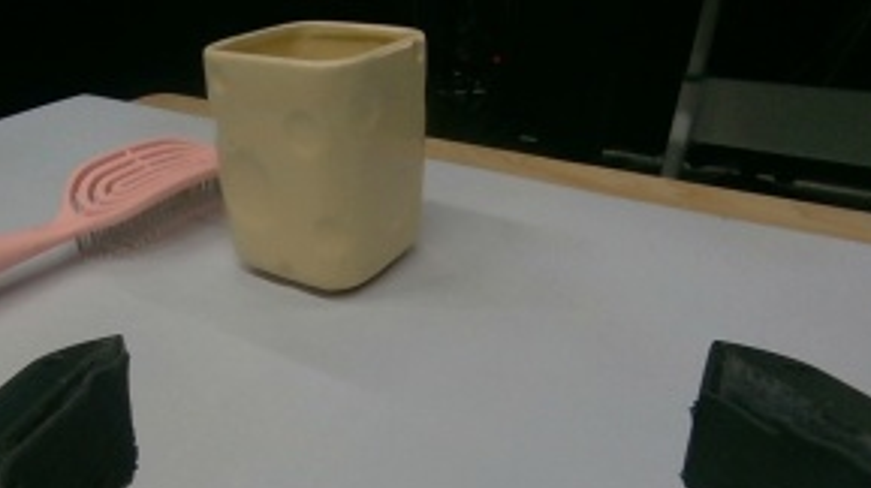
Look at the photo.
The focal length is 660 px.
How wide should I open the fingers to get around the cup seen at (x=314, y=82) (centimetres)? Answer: approximately 9.6 centimetres
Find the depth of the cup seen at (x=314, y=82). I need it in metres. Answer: approximately 0.261 metres
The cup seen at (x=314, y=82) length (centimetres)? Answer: approximately 13.9 centimetres
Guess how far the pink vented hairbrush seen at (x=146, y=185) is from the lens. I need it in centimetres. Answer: approximately 37.2 centimetres
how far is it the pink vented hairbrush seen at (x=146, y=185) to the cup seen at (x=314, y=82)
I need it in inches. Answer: approximately 5.9 inches
